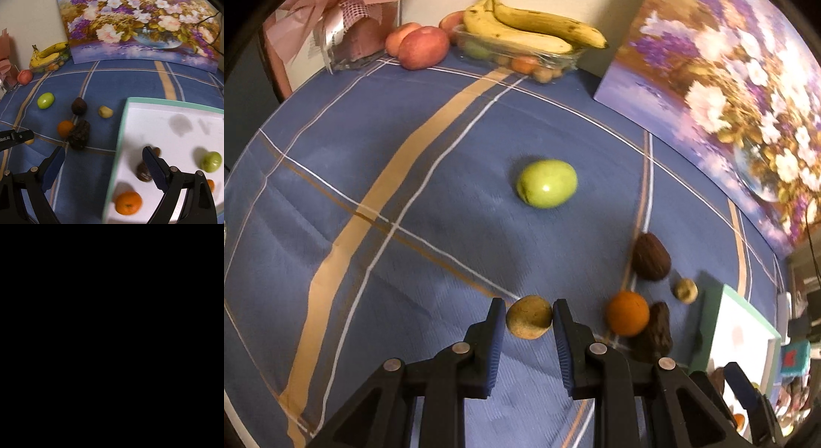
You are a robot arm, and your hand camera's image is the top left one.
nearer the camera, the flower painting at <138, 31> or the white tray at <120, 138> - the white tray
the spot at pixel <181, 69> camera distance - 270 mm
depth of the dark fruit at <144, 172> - 117 mm
